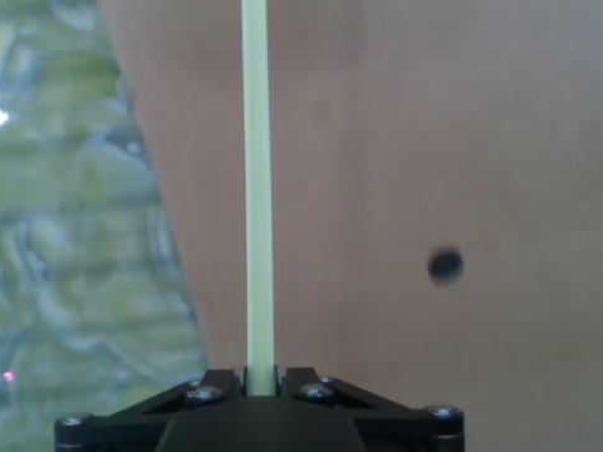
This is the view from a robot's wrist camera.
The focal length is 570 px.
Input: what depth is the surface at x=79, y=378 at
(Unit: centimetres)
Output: 36.5 centimeters
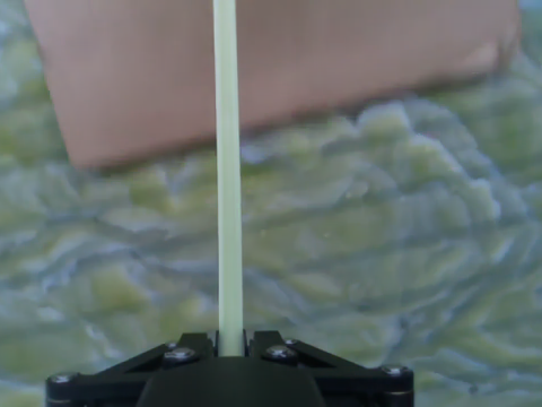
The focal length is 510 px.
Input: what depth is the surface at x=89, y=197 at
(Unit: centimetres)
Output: 33.9 centimeters
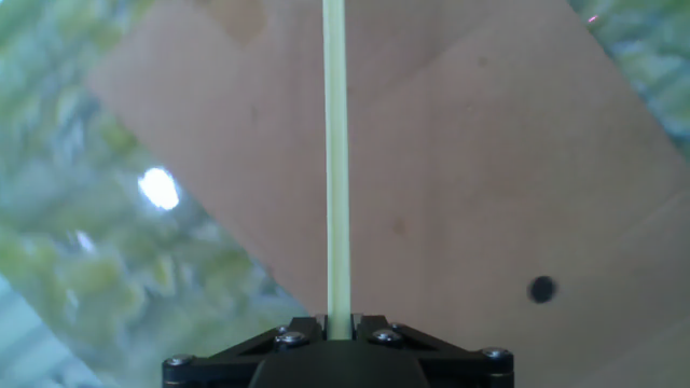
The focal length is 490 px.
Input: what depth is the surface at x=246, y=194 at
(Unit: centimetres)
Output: 36.0 centimeters
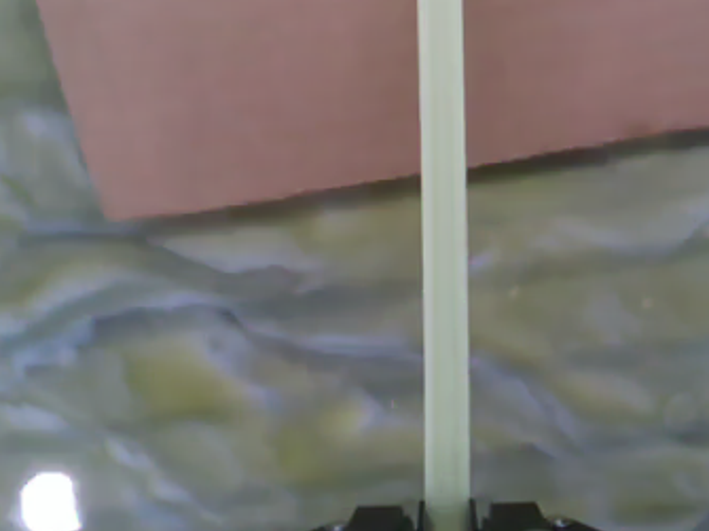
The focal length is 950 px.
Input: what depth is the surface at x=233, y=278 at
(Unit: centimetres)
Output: 33.1 centimeters
